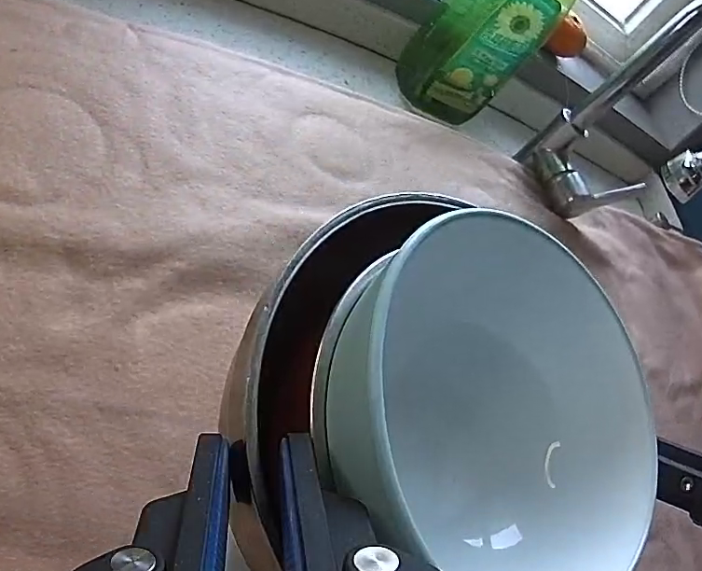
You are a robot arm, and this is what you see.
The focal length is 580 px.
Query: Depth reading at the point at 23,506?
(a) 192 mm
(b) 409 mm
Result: (a) 192 mm
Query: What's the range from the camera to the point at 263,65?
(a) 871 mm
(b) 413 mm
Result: (b) 413 mm
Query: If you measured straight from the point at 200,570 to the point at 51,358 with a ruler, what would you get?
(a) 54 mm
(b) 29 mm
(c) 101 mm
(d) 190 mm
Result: (d) 190 mm
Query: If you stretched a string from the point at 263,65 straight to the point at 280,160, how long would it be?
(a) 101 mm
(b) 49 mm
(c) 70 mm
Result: (a) 101 mm
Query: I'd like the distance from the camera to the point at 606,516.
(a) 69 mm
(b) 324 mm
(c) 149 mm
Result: (c) 149 mm
